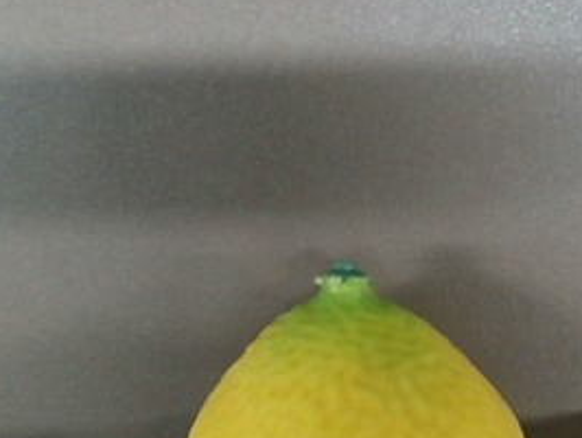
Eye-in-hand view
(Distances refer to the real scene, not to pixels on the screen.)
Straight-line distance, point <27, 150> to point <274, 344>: 7 centimeters.
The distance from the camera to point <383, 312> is 15 centimeters.
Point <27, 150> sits 17 centimeters from the camera.
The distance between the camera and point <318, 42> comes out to 16 centimeters.
